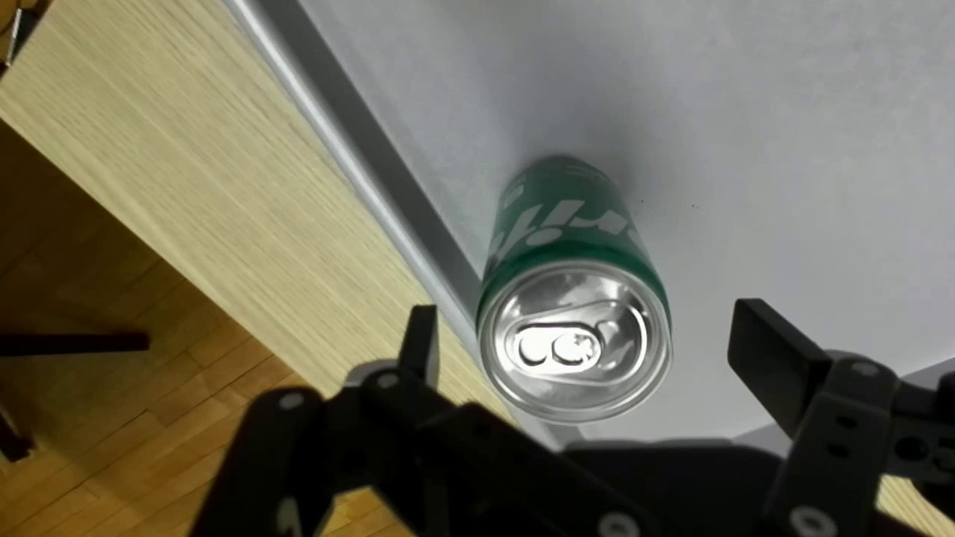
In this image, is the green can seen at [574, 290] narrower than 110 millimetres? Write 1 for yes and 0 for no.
1
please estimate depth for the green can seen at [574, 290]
~0.145 metres.
